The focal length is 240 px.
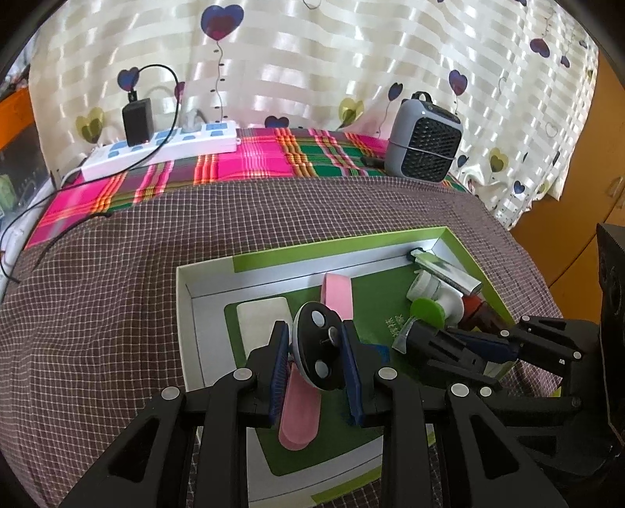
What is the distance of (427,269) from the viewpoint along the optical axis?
19.5cm

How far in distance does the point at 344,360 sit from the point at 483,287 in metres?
0.168

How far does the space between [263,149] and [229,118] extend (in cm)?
12.0

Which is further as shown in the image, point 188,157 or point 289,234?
point 188,157

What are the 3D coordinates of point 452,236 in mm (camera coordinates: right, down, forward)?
(139, -29, 207)

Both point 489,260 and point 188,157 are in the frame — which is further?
point 188,157

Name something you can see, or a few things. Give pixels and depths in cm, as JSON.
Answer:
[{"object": "grey fan heater", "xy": [423, 142], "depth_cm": 27.8}, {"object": "black-and-white oval disc", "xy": [318, 345], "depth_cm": 10.9}, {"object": "pink clip", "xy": [300, 410], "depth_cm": 10.3}, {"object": "green-and-white box tray", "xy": [186, 301], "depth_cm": 13.9}, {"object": "white power strip", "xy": [164, 148], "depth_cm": 25.9}]

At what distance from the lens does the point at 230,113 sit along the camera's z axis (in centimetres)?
34.1

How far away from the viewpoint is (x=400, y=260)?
0.215 meters

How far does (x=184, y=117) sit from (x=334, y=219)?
301 mm

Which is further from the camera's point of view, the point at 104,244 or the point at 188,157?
the point at 188,157

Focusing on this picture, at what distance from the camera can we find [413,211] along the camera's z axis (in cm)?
28.4

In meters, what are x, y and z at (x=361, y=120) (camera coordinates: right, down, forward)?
(0.100, -0.289, 0.412)

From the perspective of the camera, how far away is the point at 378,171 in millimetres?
346

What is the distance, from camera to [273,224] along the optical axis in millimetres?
219

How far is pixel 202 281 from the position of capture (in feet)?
0.488

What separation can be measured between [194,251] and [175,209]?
56 millimetres

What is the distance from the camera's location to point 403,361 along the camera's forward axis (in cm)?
15.2
